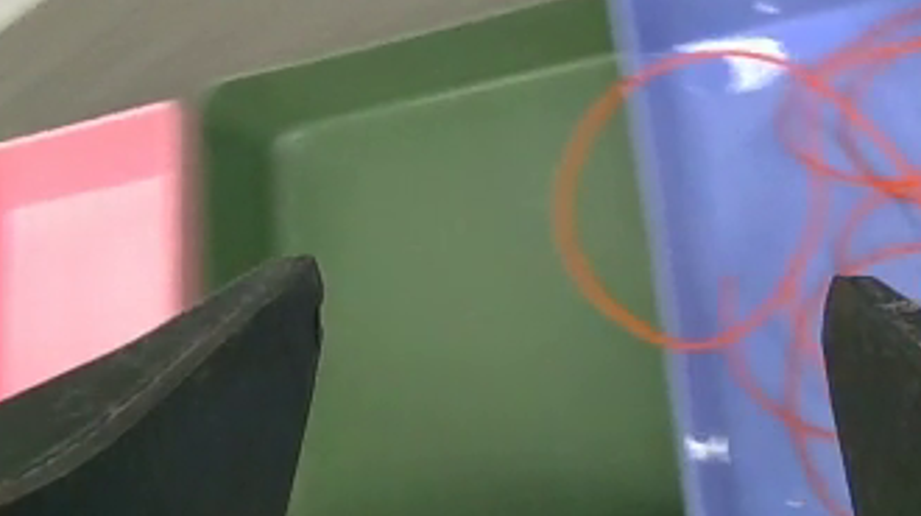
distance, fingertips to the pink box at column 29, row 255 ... 17.5 in.
